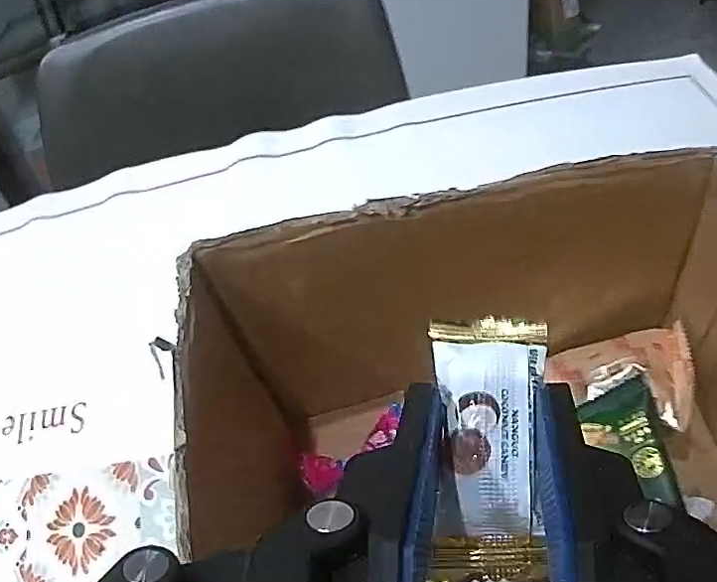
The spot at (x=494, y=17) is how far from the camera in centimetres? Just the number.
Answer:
127.1
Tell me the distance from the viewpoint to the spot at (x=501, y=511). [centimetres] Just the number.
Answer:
11.5
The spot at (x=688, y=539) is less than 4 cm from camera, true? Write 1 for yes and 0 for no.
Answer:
0
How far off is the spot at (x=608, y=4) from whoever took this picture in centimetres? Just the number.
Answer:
205.5
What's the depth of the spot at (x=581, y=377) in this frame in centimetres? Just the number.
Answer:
29.4
